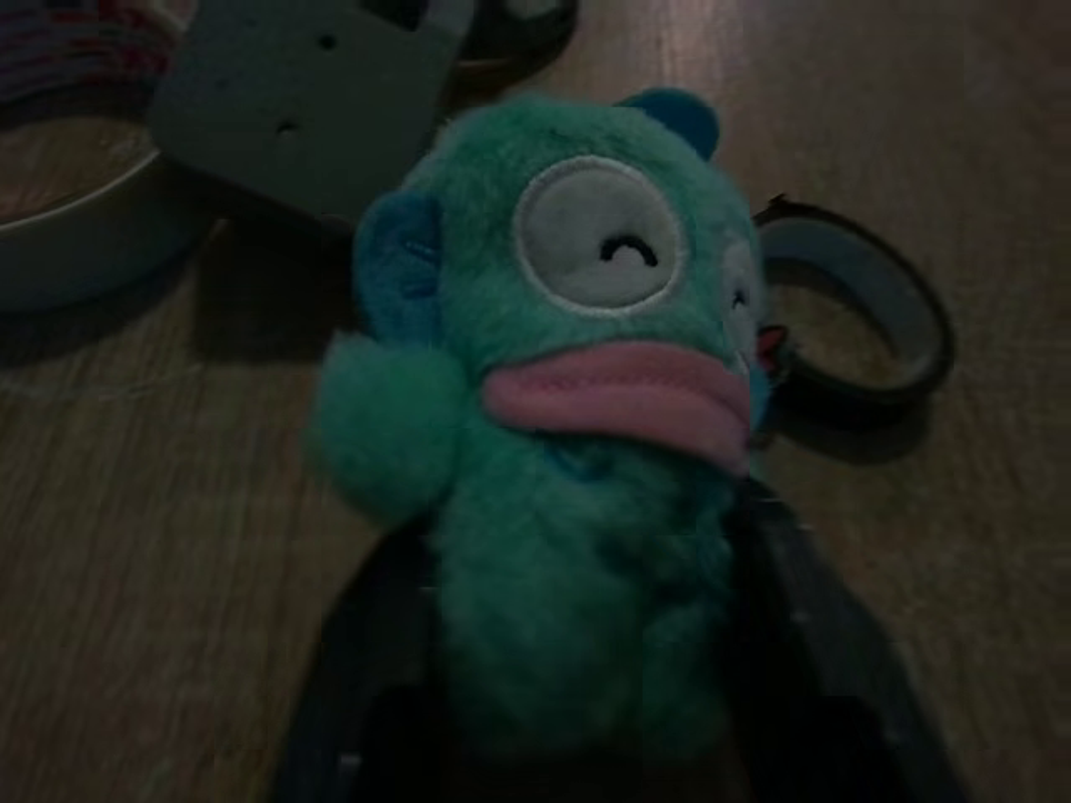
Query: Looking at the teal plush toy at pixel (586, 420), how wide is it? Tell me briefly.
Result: Best guess: 5.4 cm.
